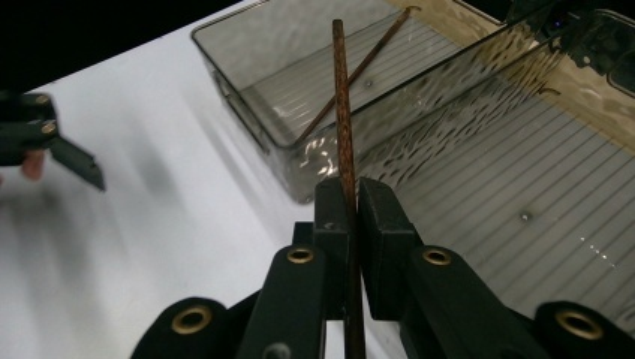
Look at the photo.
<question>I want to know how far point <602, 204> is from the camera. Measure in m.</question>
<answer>0.239</answer>
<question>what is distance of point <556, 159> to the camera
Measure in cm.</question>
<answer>26.2</answer>
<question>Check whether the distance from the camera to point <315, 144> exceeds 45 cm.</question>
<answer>no</answer>
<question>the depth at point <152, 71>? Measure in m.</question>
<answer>0.363</answer>
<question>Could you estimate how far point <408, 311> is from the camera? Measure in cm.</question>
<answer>7.2</answer>
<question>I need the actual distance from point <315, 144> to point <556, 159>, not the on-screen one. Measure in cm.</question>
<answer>20.3</answer>
